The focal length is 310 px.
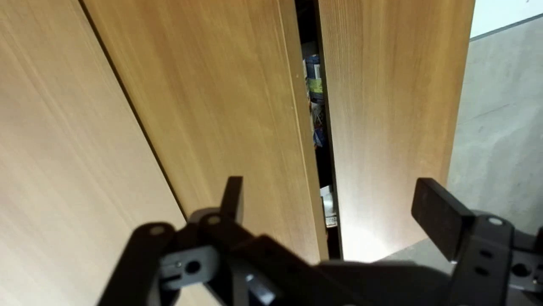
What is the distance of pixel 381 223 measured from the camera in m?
0.812

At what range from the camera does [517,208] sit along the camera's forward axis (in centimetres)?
162.7

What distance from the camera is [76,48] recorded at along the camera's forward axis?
42.7cm

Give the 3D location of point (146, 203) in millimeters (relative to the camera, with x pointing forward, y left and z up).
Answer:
(570, 229, -93)

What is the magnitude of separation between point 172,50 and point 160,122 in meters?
0.149

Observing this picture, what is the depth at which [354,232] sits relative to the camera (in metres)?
0.790

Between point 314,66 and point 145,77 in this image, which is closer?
point 145,77

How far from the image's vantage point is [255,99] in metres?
0.291

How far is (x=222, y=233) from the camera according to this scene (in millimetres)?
105

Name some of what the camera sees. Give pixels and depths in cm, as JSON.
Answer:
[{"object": "wooden cabinet door", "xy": [229, 106], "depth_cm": 32.4}]

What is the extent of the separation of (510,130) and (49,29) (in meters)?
1.639

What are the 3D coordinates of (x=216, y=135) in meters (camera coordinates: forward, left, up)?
(0.373, 0.066, 0.021)

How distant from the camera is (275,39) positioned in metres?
0.236

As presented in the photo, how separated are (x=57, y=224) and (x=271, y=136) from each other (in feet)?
1.461

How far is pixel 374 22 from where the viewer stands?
1.784 ft

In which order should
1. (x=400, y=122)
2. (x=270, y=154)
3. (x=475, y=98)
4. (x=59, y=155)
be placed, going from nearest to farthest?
(x=270, y=154) → (x=59, y=155) → (x=400, y=122) → (x=475, y=98)

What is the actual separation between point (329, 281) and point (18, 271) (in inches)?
26.24

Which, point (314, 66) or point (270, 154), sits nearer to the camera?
point (270, 154)
